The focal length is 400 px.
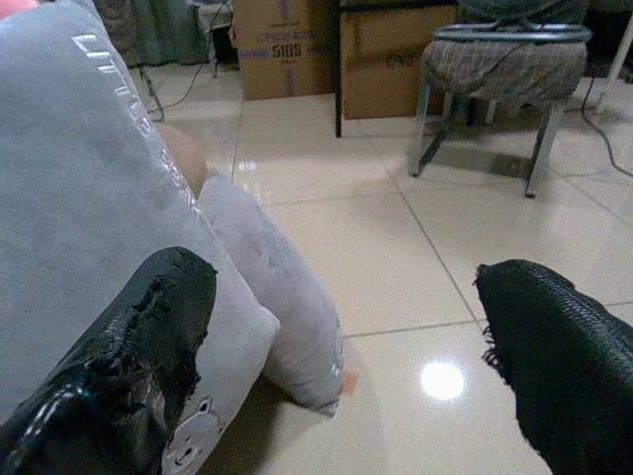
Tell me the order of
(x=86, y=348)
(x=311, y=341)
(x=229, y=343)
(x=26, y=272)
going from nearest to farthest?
(x=86, y=348)
(x=26, y=272)
(x=229, y=343)
(x=311, y=341)

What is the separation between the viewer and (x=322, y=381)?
25.15 inches

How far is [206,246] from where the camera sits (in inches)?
13.69

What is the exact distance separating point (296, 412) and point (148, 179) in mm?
518

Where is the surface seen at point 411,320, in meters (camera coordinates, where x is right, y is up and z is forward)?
(0.198, -0.180, 0.840)

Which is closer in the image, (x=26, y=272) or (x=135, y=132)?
(x=26, y=272)

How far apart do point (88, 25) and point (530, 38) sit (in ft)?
3.606

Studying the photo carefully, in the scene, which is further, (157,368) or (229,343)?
(229,343)

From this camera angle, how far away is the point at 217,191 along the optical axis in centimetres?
58.7

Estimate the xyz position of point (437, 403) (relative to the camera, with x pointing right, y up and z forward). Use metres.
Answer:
(0.206, -0.290, 0.687)

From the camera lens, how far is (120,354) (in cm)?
6.2

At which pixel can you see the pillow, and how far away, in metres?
(89, 199), 0.262 metres

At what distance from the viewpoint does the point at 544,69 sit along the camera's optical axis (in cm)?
100.0

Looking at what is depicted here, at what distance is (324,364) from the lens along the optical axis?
641 millimetres

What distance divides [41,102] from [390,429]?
2.088ft

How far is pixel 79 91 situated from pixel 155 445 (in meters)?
0.265

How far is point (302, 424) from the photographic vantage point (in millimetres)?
660

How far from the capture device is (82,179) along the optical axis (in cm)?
26.0
